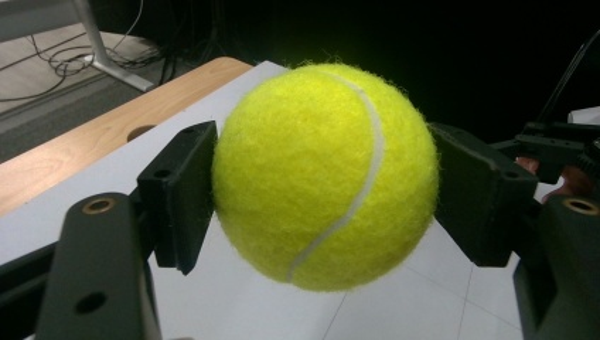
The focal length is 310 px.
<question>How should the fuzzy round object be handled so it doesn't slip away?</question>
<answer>Hold it with even, gentle pressure from both sides so it doesn't pop out and roll off.</answer>
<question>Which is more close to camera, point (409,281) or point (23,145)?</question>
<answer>point (409,281)</answer>
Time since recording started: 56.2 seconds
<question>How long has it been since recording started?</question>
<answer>56.2 seconds</answer>
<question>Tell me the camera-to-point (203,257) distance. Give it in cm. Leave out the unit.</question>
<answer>27.4</answer>
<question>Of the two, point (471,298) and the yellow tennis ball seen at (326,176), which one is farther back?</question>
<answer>point (471,298)</answer>
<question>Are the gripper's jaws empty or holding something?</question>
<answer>Holding something</answer>
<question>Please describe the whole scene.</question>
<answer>A black two-jaw gripper holds a bright yellow-green tennis ball in front of the camera. Below it is a white surface with thin lines on it, next to a strip of light wood. In the background are a dark area, a pale table leg and some loose cables on the floor.</answer>
